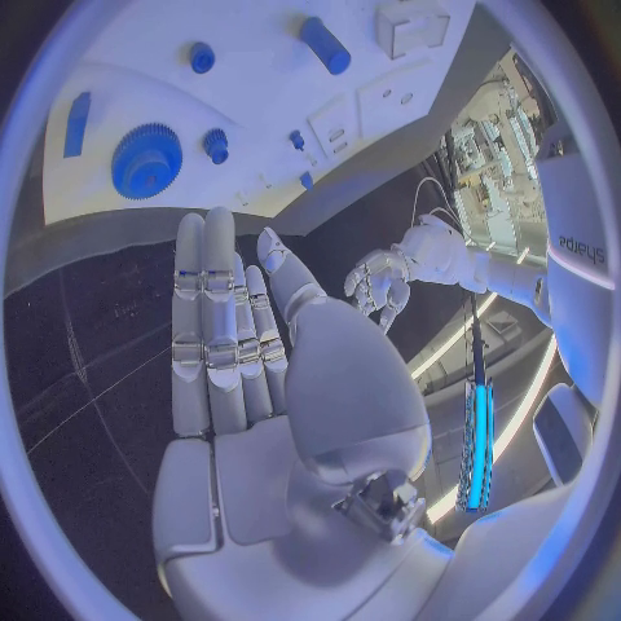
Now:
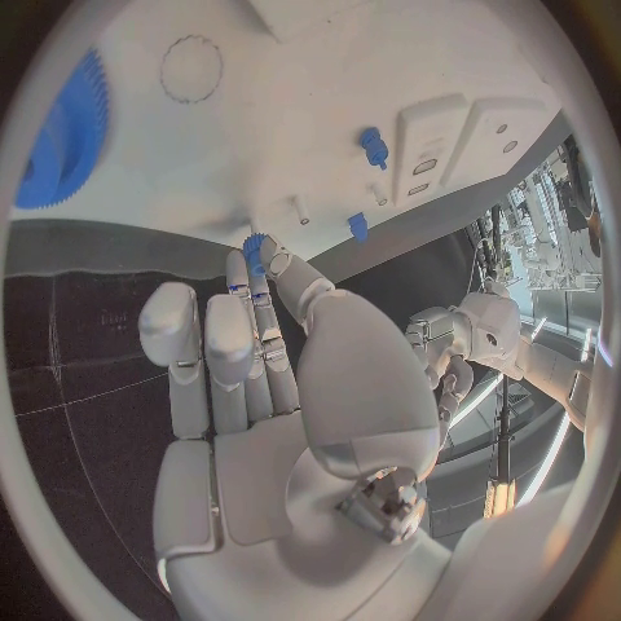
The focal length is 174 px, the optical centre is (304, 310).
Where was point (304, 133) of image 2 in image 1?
[261, 147]
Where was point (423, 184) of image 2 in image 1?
[343, 144]
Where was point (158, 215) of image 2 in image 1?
[191, 200]
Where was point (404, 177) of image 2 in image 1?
[325, 146]
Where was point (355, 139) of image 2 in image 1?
[287, 139]
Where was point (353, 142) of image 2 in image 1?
[287, 141]
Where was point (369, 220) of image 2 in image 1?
[316, 174]
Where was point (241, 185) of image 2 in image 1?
[233, 176]
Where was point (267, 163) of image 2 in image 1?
[245, 164]
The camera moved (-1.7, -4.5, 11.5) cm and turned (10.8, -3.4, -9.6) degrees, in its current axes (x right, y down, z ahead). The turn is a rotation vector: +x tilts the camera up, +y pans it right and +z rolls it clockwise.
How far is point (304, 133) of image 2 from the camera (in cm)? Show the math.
In image 1: (261, 147)
Lens distortion: too large to triangulate
Depth by eye ≈ 7.6 cm
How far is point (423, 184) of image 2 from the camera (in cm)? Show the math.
In image 1: (343, 144)
Lens distortion: too large to triangulate
Depth by eye ≈ 13.6 cm
